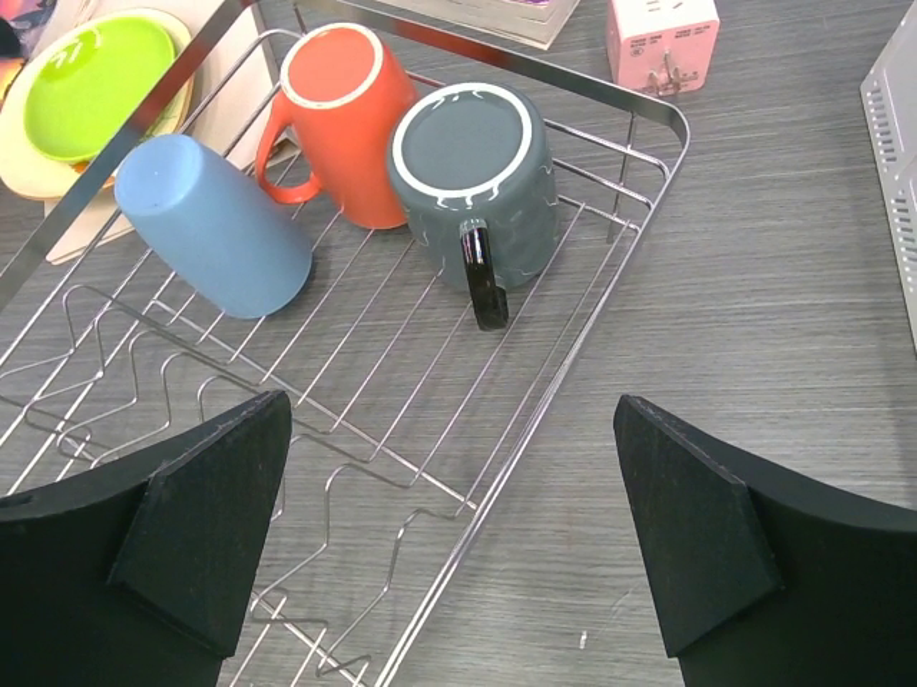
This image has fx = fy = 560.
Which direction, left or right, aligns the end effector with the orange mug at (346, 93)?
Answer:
left
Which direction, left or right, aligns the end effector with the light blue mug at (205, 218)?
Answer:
left
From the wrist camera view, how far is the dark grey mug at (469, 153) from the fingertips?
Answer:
167 millimetres
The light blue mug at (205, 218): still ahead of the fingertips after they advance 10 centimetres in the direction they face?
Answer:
yes
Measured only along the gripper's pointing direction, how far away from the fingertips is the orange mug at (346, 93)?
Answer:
198 millimetres
